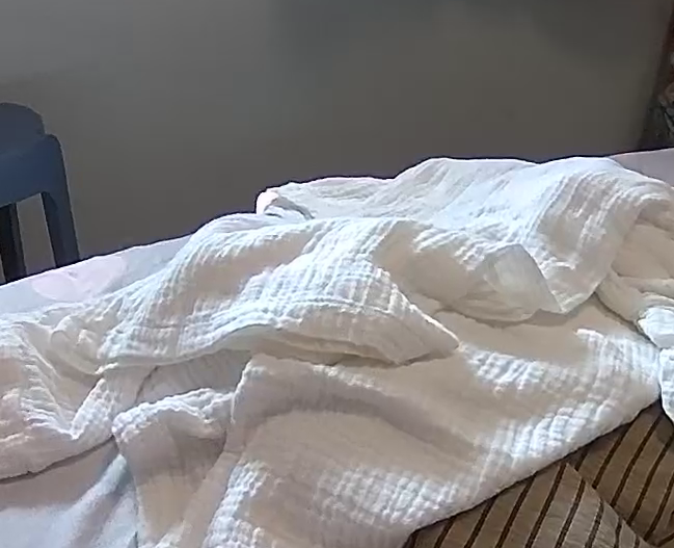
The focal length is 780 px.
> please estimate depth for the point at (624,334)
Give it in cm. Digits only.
44.8
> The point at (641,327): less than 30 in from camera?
Yes.
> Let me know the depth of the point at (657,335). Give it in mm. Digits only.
415
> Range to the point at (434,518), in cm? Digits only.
31.0
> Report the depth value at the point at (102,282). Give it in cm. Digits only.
54.8
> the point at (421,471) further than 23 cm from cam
Yes.
